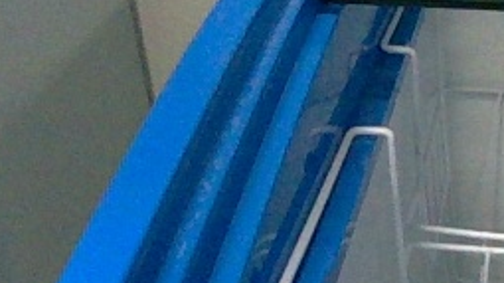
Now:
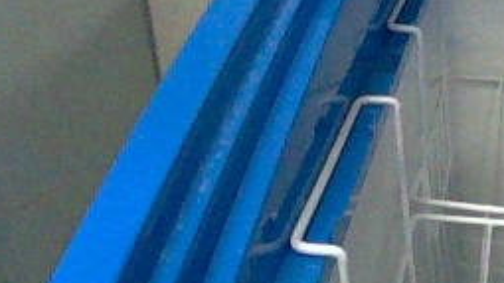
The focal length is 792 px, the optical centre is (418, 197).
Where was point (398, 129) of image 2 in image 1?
[392, 161]
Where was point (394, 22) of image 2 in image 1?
[388, 43]
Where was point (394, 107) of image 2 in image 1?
[388, 138]
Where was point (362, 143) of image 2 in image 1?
[354, 178]
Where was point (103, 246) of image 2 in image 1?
out of view
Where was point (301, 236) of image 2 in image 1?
out of view
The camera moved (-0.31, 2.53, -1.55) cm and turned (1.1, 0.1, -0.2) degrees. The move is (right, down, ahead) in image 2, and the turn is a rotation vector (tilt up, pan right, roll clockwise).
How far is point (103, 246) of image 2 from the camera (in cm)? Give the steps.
In image 1: out of view, so can't triangulate
Depth by eye ≈ 24.0 cm
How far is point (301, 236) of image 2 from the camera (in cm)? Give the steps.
In image 1: out of view, so can't triangulate
Depth by eye ≈ 31.6 cm
